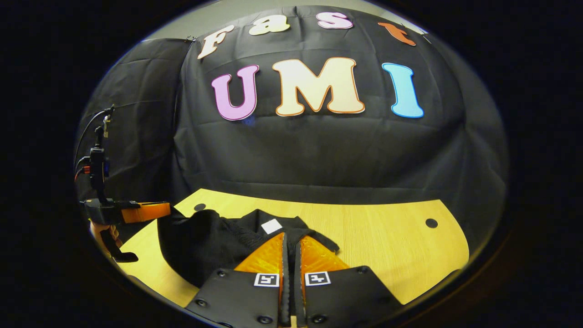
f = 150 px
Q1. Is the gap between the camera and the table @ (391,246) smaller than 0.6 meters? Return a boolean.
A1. True

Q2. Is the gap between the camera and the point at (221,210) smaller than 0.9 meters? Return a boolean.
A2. True

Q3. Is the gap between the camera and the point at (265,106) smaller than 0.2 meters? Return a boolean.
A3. False

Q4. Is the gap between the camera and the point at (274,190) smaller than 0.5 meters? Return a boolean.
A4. False

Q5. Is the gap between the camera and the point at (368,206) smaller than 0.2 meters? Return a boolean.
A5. False

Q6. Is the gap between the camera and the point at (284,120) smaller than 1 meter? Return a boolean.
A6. True

